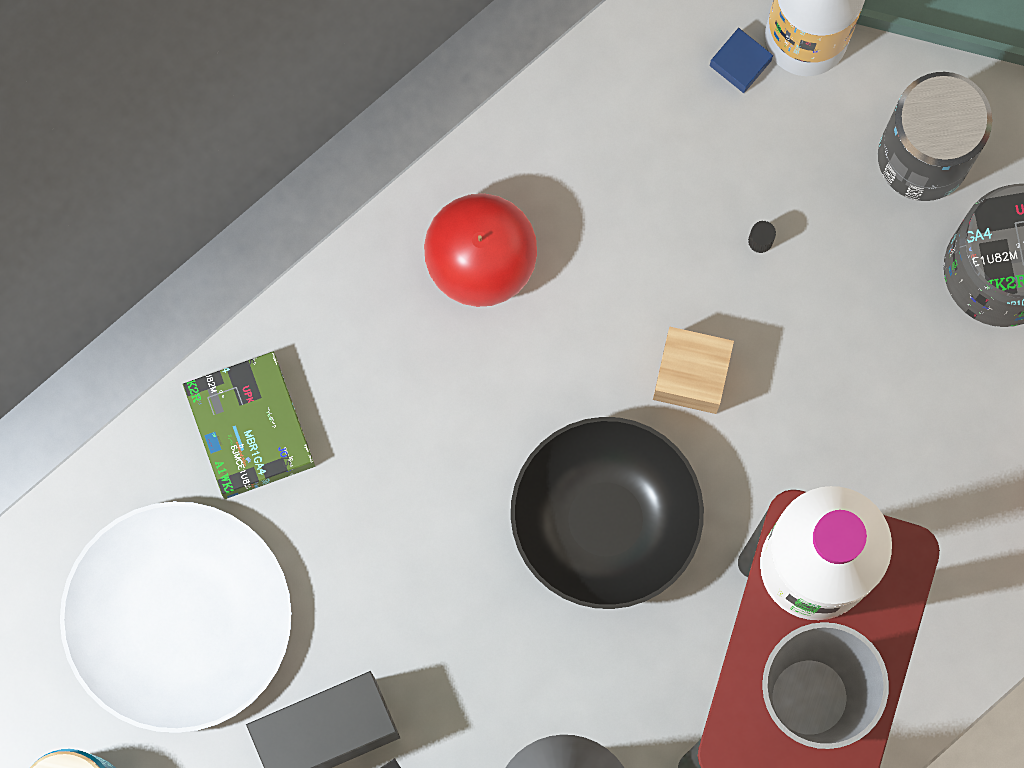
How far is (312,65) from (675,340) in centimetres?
55.2

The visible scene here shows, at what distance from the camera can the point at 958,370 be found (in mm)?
2417

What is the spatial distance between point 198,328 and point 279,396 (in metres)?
0.658

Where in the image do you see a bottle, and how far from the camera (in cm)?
(825, 553), 195.3 cm

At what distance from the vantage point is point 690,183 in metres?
2.438

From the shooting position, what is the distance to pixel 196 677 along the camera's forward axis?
2381 millimetres

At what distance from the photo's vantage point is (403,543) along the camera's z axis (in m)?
2.399

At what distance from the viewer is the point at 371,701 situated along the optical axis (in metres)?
2.300

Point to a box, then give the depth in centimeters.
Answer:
(248, 425), 238.4 centimeters

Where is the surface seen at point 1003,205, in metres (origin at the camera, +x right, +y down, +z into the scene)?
(0.333, -0.121, 2.320)

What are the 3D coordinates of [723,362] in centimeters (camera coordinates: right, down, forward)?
(14.6, -1.5, 237.2)

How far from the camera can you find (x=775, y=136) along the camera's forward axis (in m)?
2.444

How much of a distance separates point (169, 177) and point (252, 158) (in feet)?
0.535

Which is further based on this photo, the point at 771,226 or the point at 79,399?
the point at 79,399

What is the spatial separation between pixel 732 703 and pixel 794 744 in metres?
0.045

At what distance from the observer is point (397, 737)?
2.356 metres

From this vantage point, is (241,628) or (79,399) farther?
(79,399)

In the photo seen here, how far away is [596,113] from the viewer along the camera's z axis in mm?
2446

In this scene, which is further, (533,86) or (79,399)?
(79,399)
